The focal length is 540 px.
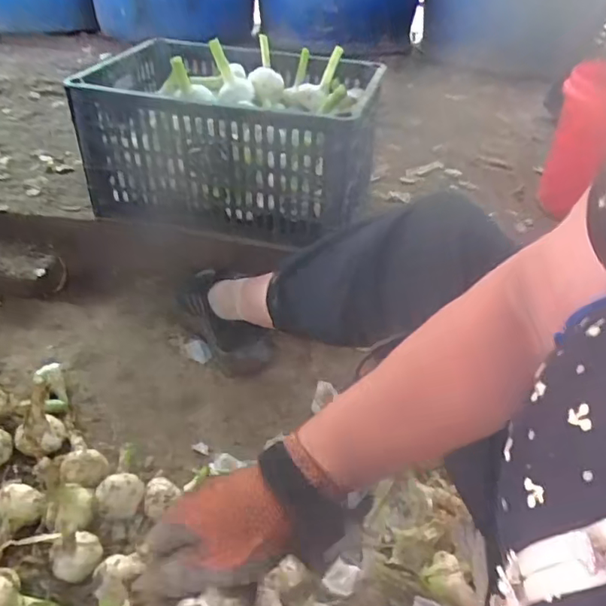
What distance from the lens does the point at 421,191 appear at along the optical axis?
1052mm

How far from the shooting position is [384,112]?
4.716 feet

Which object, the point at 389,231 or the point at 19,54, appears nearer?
the point at 389,231

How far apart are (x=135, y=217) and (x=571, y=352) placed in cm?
82.4

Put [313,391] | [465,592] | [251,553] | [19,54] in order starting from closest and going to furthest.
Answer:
[251,553] → [465,592] → [313,391] → [19,54]

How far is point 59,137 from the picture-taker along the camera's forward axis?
121.8 cm

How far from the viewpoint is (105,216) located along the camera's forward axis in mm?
919

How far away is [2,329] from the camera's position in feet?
2.79

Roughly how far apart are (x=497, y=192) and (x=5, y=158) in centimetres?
99.5

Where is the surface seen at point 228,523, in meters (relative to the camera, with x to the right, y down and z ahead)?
(-0.044, 0.130, 0.318)

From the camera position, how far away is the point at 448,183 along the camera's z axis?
1046 mm

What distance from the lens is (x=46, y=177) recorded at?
1048mm

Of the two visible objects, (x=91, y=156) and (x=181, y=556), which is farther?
(x=91, y=156)

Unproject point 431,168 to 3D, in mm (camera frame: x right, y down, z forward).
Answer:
(263, -277, 1108)

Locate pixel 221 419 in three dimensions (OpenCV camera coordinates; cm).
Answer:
(-11.0, 15.8, 72.7)

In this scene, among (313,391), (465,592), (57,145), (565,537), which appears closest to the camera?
(565,537)

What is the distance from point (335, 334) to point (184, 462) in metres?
0.25

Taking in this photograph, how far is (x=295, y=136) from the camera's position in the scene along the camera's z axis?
744 mm

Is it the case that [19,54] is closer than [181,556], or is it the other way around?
[181,556]

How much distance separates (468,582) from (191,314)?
53.8cm

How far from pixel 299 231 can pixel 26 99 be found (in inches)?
38.06

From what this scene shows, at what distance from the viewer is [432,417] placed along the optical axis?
1.101ft

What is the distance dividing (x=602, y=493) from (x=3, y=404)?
70.0 centimetres
